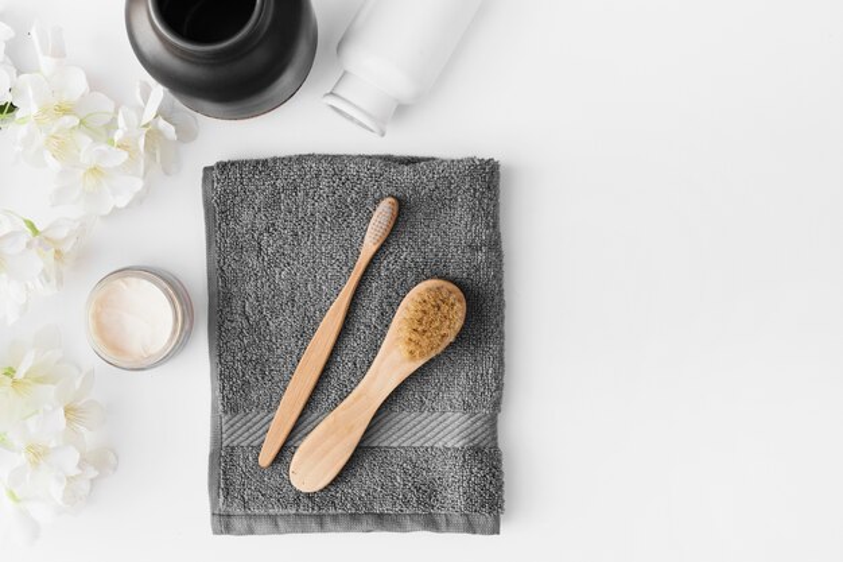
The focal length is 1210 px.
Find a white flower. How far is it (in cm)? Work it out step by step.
Position in the image: (61, 101)
Edge pixels: (12, 89), (113, 112)
Apparent span = sqrt((113 - 12)**2 + (112 - 89)**2) = 104 px
Real span ~ 6.3 cm
Distance from the camera = focal length * real span / apparent span = 1210 * 6.3 / 104 = 73.3 cm
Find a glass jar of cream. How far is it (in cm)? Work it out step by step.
Position in the image: (138, 317)
Edge pixels: (88, 334), (189, 301)
Apparent span = sqrt((189 - 88)**2 + (334 - 301)**2) = 106 px
Real span ~ 6.6 cm
Distance from the camera = focal length * real span / apparent span = 1210 * 6.6 / 106 = 75.3 cm
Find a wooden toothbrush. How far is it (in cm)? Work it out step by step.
Position in the image: (325, 337)
Edge pixels: (263, 466), (392, 197)
Apparent span = sqrt((392 - 263)**2 + (466 - 197)**2) = 298 px
Real span ~ 18.7 cm
Distance from the camera = focal length * real span / apparent span = 1210 * 18.7 / 298 = 75.9 cm
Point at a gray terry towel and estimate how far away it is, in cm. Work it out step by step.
Position in the image: (287, 303)
Edge pixels: (333, 155), (373, 530)
Apparent span = sqrt((373 - 333)**2 + (530 - 155)**2) = 377 px
Real span ~ 23.7 cm
Distance from the camera = focal length * real span / apparent span = 1210 * 23.7 / 377 = 76.1 cm
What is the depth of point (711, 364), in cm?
78.4
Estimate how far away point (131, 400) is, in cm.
77.9
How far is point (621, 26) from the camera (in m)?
0.776
